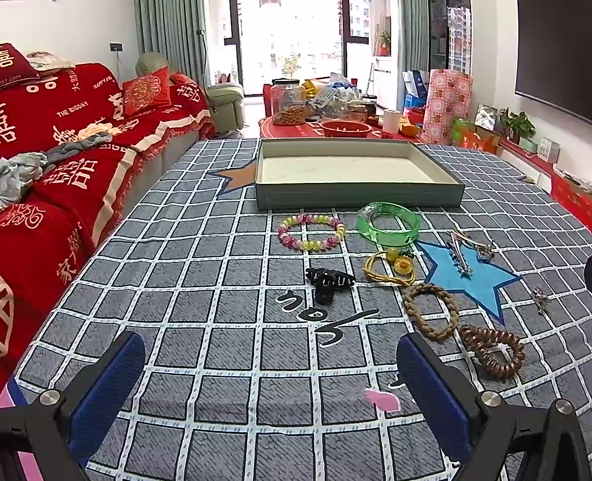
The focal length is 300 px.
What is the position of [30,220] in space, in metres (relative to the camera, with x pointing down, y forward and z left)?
(-0.062, 0.591, 0.728)

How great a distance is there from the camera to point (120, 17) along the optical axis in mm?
2101

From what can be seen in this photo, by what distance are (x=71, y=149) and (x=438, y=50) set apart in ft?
11.61

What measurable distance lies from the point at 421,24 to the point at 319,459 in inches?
154.86

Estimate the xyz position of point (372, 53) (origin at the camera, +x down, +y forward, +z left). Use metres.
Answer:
(-2.994, 4.067, -1.296)

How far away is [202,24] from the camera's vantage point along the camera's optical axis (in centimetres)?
264.0

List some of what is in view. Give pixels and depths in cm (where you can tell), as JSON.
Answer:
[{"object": "green bangle", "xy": [387, 223]}, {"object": "grey-green tray", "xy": [356, 204], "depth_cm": 37.6}, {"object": "flower charm", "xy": [404, 266], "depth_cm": 27.2}, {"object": "pastel bead bracelet", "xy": [311, 233]}, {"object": "braided tan bracelet", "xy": [431, 310]}, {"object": "grey checked cloth", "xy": [217, 303], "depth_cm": 24.0}]

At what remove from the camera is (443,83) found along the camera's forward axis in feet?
7.28

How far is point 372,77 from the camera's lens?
13.826ft

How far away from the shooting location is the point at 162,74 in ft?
6.24

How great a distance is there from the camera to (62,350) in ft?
0.59

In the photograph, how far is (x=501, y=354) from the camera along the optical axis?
0.611 ft

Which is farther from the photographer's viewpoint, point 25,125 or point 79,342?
point 25,125

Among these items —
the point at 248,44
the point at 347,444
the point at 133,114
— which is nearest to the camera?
the point at 347,444

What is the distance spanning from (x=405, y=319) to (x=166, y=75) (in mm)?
2427

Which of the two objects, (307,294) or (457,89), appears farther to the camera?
(457,89)

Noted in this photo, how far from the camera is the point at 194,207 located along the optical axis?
38.6cm

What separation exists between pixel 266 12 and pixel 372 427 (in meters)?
5.01
